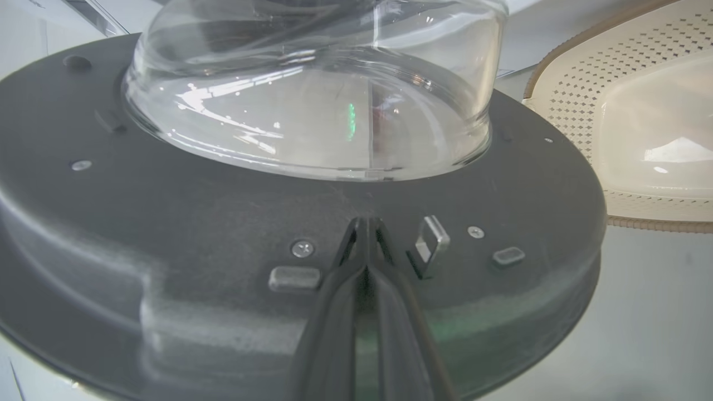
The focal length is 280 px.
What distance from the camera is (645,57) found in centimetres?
31.3

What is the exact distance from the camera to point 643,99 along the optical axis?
1.139ft

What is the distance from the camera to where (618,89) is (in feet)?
1.142

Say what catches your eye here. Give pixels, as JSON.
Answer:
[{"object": "glass bowl", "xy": [312, 111]}, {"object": "metal latch", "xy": [429, 245]}]

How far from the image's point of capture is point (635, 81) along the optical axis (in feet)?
1.118

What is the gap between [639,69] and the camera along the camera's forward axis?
0.329 meters

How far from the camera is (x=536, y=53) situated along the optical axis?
441mm

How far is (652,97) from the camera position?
1.124 ft

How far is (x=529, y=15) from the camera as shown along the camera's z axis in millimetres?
336
